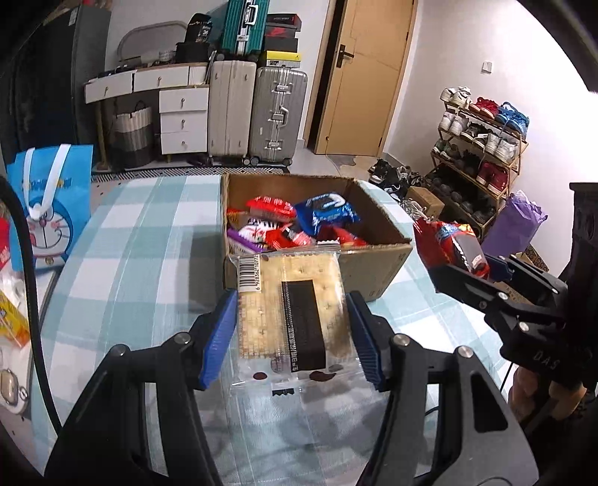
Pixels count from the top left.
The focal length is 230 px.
estimated depth of the blue Oreo pack at [329, 213]:
337 mm
shallower of the door at [366, 79] and the shoe rack at [482, 150]:
The shoe rack
lens-to-cardboard box at [378, 262] distance:
281 mm
the spot at [142, 79] distance to camera:
1194 mm
more remote of the spot at [400, 199] and the spot at [196, 77]:
The spot at [400, 199]
larger camera distance the spot at [111, 217] or the spot at [421, 365]:
The spot at [111, 217]
the spot at [272, 103] depth:
1682 mm
the spot at [210, 180] z distance from camera:
581 mm
